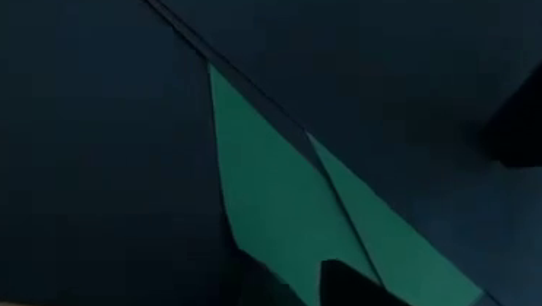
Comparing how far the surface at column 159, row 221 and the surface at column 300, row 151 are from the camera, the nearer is the surface at column 159, row 221.
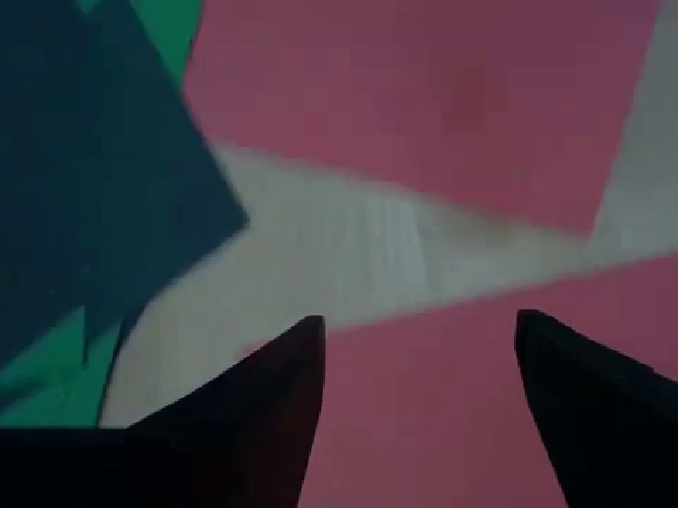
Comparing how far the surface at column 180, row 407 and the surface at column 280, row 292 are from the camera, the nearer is the surface at column 180, row 407.
